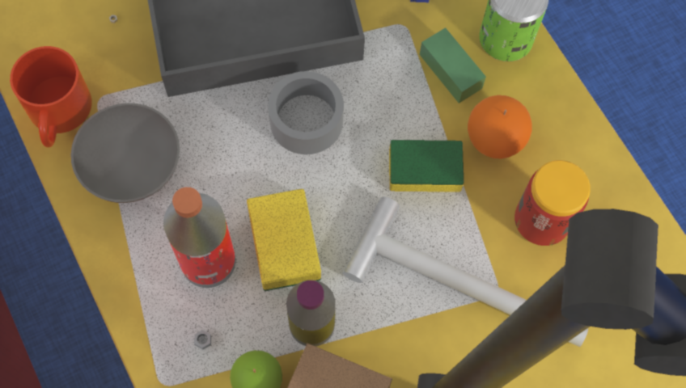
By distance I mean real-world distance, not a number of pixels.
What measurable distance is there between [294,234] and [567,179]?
0.333 meters

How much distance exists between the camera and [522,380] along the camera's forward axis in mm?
1242

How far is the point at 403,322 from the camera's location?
1.265 m

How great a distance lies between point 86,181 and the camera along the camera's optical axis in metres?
1.300

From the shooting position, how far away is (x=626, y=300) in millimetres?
588

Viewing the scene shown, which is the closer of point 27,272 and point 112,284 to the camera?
point 112,284

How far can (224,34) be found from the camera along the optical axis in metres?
1.403

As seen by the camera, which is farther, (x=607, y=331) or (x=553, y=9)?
(x=553, y=9)

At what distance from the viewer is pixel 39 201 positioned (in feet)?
7.056

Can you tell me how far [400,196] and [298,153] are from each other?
144mm

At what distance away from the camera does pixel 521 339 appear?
0.748m

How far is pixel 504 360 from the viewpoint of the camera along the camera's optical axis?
80.4 centimetres

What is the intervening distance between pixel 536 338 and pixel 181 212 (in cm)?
47.8

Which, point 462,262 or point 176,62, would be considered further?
point 176,62

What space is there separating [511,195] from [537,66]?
19.2 centimetres

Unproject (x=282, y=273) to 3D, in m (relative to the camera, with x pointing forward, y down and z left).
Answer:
(1.249, 0.096, 0.073)

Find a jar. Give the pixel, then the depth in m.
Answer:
(552, 202), 1.197 m

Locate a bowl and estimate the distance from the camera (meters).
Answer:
(125, 153), 1.336 meters

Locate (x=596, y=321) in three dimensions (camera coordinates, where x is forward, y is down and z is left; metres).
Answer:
(0.624, 0.077, -0.153)
